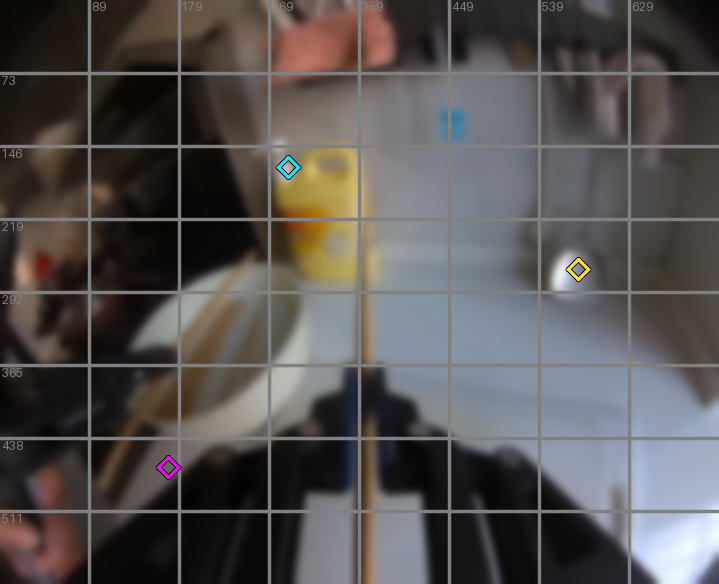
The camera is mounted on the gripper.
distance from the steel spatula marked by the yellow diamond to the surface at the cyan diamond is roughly 439 mm
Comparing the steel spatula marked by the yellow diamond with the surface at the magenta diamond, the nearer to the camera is the surface at the magenta diamond.
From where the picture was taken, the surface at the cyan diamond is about 395 mm away.
